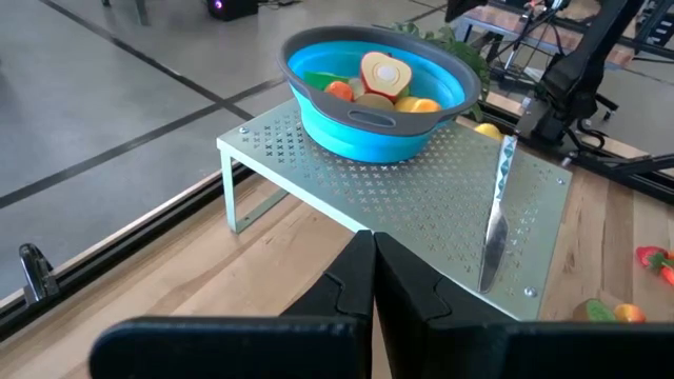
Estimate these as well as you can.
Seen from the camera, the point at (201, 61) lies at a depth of 2.61 meters.
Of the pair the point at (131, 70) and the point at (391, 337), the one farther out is the point at (131, 70).
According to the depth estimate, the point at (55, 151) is 1.71 meters from the camera.
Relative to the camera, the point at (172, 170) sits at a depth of 1.72 meters.
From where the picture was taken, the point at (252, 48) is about 2.89 meters away.
